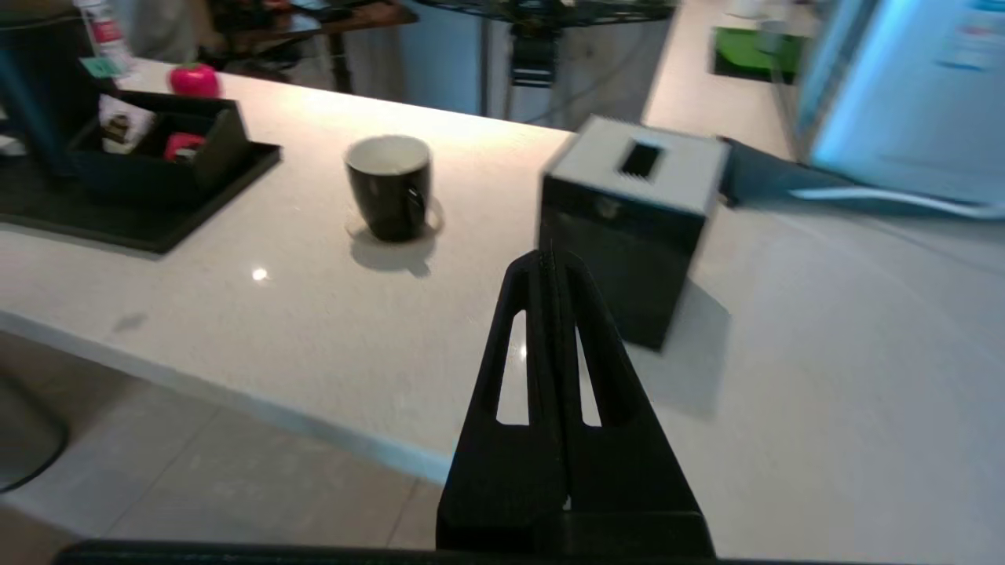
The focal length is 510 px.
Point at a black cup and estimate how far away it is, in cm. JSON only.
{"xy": [391, 187], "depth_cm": 50.9}
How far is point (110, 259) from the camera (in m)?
0.531
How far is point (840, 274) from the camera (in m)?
0.530
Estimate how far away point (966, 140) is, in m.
0.584
